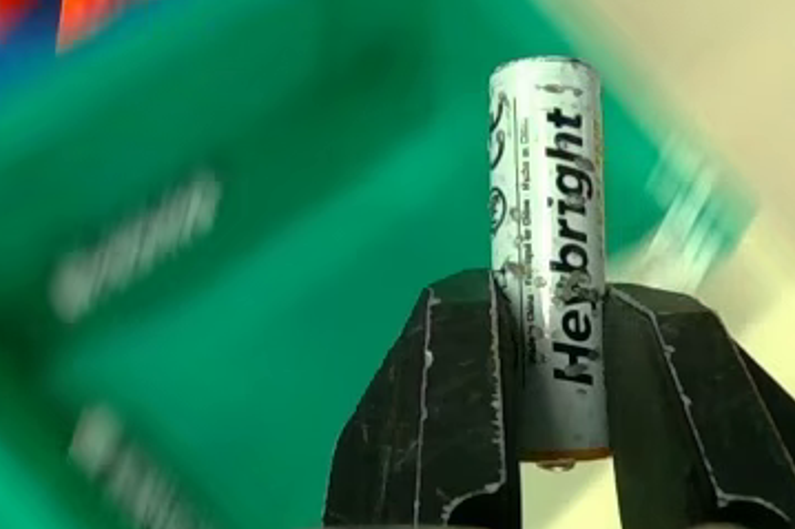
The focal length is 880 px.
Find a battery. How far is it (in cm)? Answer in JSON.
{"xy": [545, 100], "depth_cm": 11.5}
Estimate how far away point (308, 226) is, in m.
0.235
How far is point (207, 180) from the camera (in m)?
0.227
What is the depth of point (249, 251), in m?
0.229
